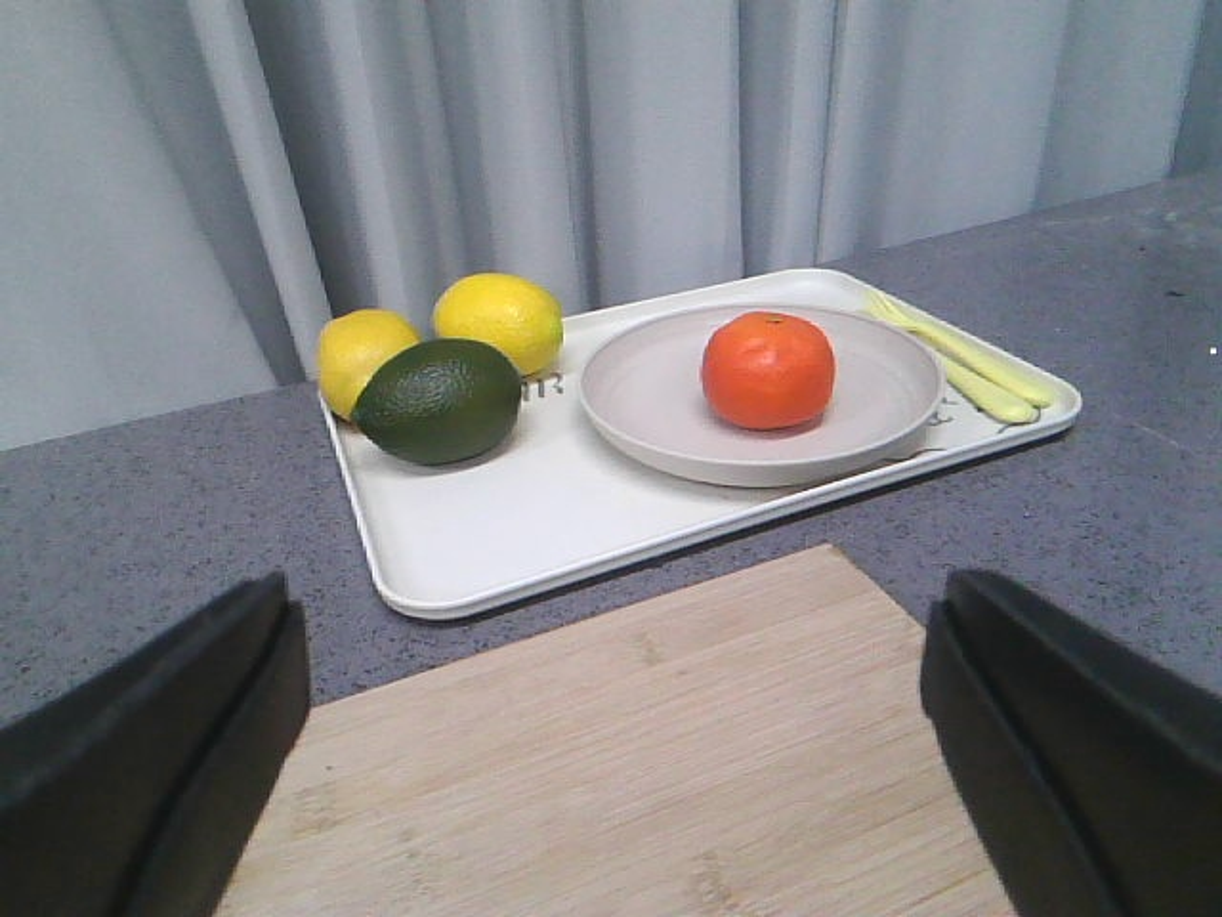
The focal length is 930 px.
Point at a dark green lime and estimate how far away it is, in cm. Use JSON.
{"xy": [443, 402], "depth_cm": 46.4}
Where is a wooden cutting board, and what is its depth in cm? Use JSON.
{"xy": [715, 746], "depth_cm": 30.8}
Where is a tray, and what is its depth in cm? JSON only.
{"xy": [554, 511], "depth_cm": 45.6}
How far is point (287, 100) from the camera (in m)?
0.570
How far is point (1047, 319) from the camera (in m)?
0.620
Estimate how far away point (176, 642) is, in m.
0.081
